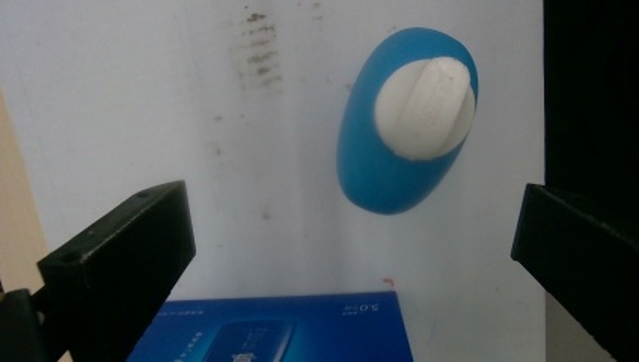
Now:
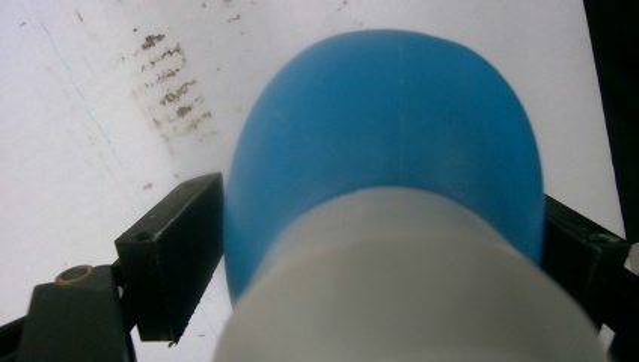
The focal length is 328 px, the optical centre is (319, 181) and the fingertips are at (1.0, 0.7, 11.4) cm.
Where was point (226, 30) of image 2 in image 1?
[309, 24]
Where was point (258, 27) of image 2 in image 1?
[332, 27]
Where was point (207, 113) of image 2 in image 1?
[279, 77]
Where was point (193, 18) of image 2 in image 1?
[289, 11]
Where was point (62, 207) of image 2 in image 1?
[146, 119]
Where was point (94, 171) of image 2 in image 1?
[181, 98]
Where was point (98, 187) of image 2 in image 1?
[179, 111]
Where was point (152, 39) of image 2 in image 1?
[256, 17]
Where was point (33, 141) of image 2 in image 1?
[143, 64]
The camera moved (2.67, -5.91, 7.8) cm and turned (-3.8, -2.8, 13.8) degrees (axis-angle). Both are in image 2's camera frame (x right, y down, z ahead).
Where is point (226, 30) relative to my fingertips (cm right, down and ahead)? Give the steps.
Same point in image 1: (309, 24)
Lens distortion: small
Without the rotation = (309, 24) rotated by (3.8, 2.8, -13.8) degrees = (284, 2)
Disparity in x = 284 - 226 = 58 px
Pixels from centre = 284 - 319 = -35 px
Depth = (focal length * move right - pixels from centre * move ahead) / disparity = (328 * 2.67 - (-35) * 7.8) / 58 = (875.76 - (-273)) / 58 = 1148.76 / 58 = 19.8 cm
Right of the camera = (x - centre x) * depth / focal length = (226 - 319) * 19.8 / 328 = -5.6 cm
Down from the camera = (y - centre y) * depth / focal length = (30 - 181) * 19.8 / 328 = -9.1 cm
Offset = (right, down, depth) - fingertips = (-5.6, -9.1, 19.8) - (1.0, 0.7, 11.4) = (-6.6, -9.8, 8.4) cm
Between the fingers? no
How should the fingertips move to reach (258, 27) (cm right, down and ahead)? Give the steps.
Same point in image 1: (332, 27)
Lens distortion: small
Without the rotation = (332, 27) rotated by (3.8, 2.8, -13.8) degrees = (308, -1)
Disparity in x = 308 - 258 = 50 px
Pixels from centre = 308 - 319 = -11 px
Depth = (focal length * move right - pixels from centre * move ahead) / disparity = (328 * 2.67 - (-11) * 7.8) / 50 = (875.76 - (-85.8)) / 50 = 961.56 / 50 = 19.2 cm
Right of the camera = (x - centre x) * depth / focal length = (258 - 319) * 19.2 / 328 = -3.6 cm
Down from the camera = (y - centre y) * depth / focal length = (27 - 181) * 19.2 / 328 = -9.0 cm
Offset = (right, down, depth) - fingertips = (-3.6, -9.0, 19.2) - (1.0, 0.7, 11.4) = (-4.6, -9.7, 7.8) cm
Between the fingers? no
